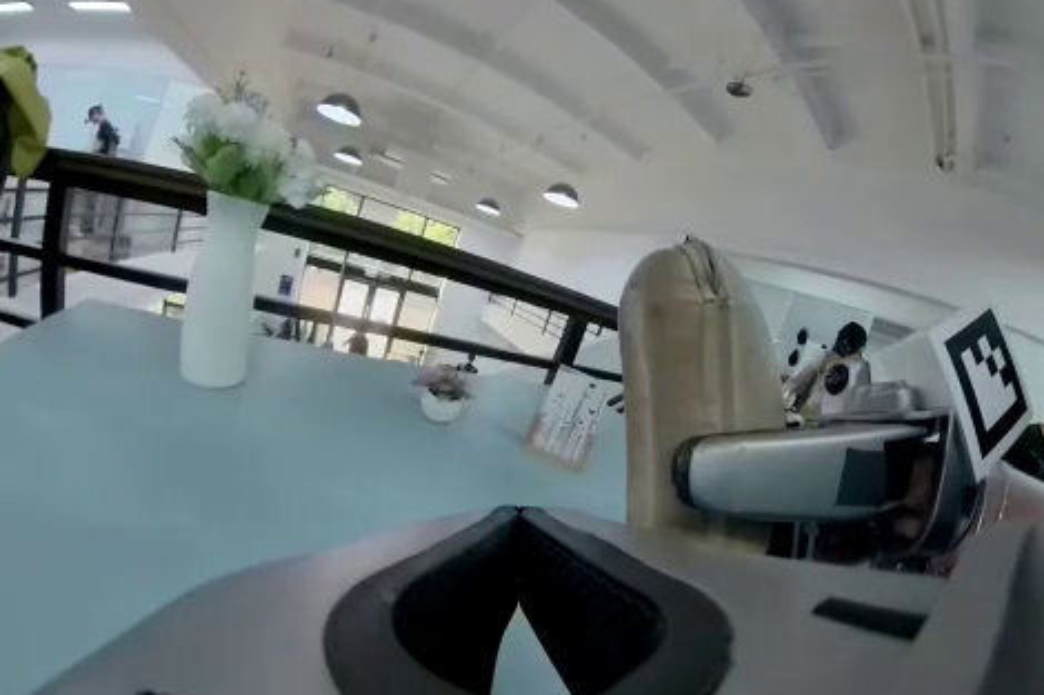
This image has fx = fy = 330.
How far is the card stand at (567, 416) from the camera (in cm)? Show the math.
True size ≈ 8.9 cm
Opposite edges: (543, 405), (595, 429)
Size in pixels = √((595 − 543)² + (429 − 405)²) = 57 px
Distance from the camera = focal length × true size ÷ size in pixels = 330 × 8.9 ÷ 57 = 51.5 cm
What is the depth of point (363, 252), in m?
0.685
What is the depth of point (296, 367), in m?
0.480
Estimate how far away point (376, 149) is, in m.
5.133
